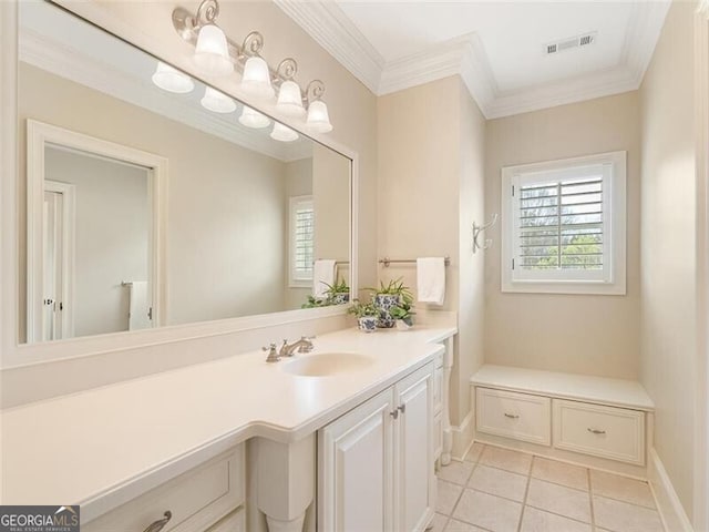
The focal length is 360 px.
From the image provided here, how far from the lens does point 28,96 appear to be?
3.09ft

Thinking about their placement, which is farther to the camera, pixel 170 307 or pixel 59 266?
pixel 170 307

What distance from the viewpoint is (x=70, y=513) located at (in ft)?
1.77

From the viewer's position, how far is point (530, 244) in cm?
285

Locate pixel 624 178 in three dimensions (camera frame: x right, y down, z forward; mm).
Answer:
(1916, -618, 2545)

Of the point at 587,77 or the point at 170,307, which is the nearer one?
the point at 170,307

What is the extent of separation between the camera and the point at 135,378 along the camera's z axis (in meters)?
1.13

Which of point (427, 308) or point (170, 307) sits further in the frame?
point (427, 308)

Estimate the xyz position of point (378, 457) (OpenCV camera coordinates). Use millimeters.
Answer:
(79, 633, 1188)

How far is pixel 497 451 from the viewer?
242cm

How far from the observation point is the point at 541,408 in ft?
7.68

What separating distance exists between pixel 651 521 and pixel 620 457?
0.42m

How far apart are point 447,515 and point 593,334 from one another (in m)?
1.73

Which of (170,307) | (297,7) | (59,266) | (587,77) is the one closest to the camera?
(59,266)

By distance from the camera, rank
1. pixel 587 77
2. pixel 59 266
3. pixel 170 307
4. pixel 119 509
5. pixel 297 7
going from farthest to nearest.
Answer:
pixel 587 77
pixel 297 7
pixel 170 307
pixel 59 266
pixel 119 509

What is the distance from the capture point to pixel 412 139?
246 cm

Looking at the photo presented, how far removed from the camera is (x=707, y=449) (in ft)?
4.24

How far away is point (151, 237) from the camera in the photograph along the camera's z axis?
123 centimetres

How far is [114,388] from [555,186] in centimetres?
301

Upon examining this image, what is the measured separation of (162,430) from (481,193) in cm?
266

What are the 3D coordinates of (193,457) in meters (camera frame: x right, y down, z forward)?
(-0.32, 0.37, 0.70)

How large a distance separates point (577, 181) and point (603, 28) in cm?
100

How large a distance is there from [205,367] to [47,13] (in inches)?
45.0
